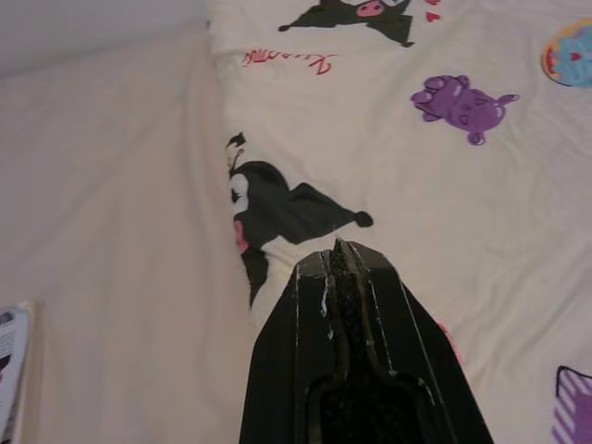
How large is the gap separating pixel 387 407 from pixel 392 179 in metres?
0.302

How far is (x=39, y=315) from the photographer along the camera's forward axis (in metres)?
0.398

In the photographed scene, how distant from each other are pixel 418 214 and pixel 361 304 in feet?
0.876

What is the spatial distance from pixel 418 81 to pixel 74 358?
17.93 inches

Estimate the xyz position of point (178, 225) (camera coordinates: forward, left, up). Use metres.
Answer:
(0.433, 0.141, -0.002)

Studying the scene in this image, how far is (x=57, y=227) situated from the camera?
0.472 m

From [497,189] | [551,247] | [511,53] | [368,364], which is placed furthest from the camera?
[511,53]

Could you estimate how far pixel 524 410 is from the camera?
234 millimetres

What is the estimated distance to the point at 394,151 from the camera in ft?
1.205

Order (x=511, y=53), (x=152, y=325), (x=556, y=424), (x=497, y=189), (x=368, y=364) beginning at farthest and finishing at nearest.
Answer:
1. (x=511, y=53)
2. (x=152, y=325)
3. (x=497, y=189)
4. (x=556, y=424)
5. (x=368, y=364)

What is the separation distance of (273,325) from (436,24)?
1.690 feet

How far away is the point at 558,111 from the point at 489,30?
15.1 cm

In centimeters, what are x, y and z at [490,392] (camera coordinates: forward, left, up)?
(24.3, -12.1, -10.8)

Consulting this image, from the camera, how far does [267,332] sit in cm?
7.3

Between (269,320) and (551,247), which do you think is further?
(551,247)

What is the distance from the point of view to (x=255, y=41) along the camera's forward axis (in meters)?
0.530

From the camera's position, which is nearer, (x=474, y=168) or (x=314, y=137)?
(x=474, y=168)

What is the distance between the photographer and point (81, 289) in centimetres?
40.9

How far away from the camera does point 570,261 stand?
279mm

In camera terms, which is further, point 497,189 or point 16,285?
point 16,285

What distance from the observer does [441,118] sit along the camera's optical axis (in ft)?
1.255

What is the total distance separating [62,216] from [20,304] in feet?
0.407

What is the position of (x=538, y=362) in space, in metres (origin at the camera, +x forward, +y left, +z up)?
(0.247, -0.154, -0.090)
